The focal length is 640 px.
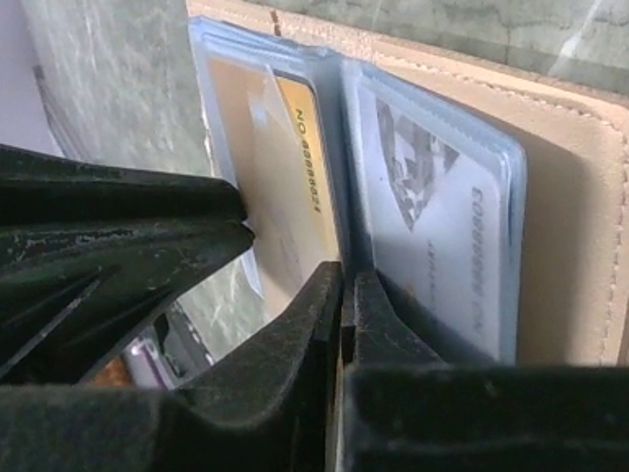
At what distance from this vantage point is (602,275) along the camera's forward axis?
3.25 inches

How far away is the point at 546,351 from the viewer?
3.92 inches

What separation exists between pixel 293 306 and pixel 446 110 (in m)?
0.043

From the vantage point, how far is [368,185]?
0.415ft

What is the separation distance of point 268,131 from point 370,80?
0.045 metres

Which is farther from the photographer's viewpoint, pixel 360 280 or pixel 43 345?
pixel 43 345

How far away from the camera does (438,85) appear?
10.0cm

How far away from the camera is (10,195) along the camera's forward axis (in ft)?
0.567

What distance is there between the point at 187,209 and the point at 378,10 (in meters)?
0.091

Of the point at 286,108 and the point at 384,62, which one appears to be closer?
the point at 384,62

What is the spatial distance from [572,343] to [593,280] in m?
0.013

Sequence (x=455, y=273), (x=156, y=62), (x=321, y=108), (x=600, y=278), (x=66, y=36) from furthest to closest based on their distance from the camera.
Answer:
(x=66, y=36)
(x=156, y=62)
(x=321, y=108)
(x=455, y=273)
(x=600, y=278)

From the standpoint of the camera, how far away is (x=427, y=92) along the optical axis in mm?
103

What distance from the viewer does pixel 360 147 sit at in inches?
4.92

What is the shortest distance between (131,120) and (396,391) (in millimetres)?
345

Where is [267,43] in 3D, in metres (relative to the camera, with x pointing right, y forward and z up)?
(-0.011, 0.144, 0.044)

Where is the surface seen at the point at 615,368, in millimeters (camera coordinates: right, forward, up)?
(17, 34, -7)

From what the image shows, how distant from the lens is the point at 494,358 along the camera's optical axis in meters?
0.103

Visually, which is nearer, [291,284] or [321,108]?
[321,108]

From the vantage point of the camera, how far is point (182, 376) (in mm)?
451

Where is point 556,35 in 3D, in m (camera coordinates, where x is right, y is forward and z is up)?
(0.033, 0.084, 0.028)

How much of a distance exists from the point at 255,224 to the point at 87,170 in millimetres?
48

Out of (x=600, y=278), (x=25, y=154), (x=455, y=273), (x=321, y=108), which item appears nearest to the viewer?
(x=600, y=278)
